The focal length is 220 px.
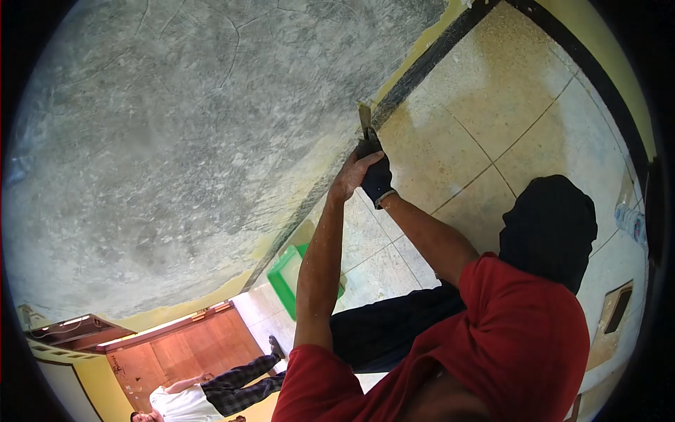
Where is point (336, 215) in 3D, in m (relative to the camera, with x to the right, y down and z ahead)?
(0.006, 0.007, 0.410)

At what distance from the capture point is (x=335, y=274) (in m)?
0.373

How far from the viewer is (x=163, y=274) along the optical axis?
1.876 feet

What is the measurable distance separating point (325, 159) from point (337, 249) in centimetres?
31.2

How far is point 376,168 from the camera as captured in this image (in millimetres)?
426

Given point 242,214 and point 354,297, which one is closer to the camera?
point 242,214

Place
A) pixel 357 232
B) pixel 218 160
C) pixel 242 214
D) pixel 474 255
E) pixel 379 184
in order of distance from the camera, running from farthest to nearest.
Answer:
pixel 357 232, pixel 242 214, pixel 379 184, pixel 218 160, pixel 474 255

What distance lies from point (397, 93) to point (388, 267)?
546 millimetres

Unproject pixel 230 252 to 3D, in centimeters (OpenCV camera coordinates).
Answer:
(-40.8, 16.1, 77.7)

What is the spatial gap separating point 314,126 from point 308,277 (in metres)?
0.316

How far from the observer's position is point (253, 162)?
437mm

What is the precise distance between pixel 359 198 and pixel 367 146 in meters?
0.296

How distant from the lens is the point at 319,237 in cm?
38.3

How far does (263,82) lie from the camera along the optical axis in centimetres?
27.9

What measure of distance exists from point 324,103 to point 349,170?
0.150 m

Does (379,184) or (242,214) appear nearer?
(379,184)

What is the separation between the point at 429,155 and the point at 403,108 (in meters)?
0.157

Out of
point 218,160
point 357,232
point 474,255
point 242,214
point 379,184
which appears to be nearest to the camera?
point 474,255

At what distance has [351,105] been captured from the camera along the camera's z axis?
45.4 centimetres

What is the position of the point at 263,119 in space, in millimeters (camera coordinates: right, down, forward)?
(-125, -165, 348)

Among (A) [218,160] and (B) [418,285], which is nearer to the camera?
(A) [218,160]

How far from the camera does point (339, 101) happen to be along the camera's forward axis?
0.418 metres

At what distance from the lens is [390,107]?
54.3 centimetres
